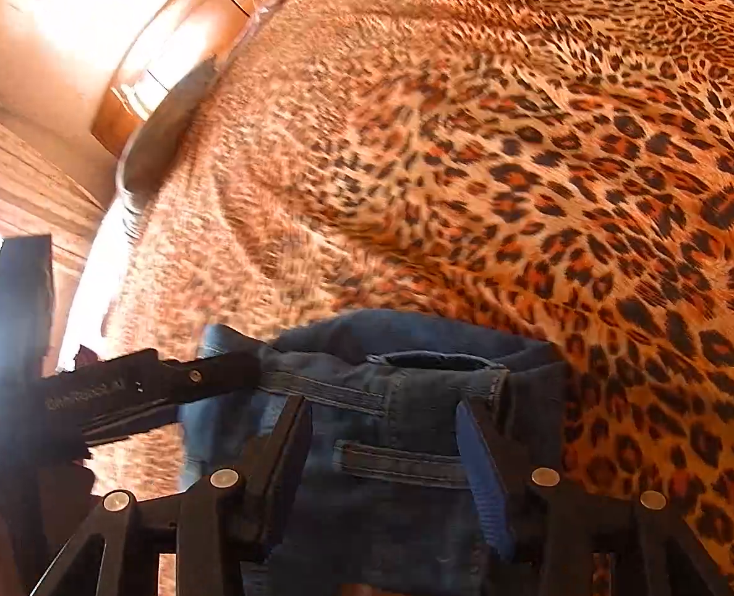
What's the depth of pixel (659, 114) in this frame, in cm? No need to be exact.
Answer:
Around 15 cm
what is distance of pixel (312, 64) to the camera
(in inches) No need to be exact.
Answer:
Around 17 in
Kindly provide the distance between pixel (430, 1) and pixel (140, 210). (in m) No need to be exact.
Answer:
Around 0.64 m
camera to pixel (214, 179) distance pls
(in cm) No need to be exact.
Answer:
Around 48 cm
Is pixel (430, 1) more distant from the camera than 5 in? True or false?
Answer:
True
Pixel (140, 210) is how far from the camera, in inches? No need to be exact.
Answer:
Around 26 in
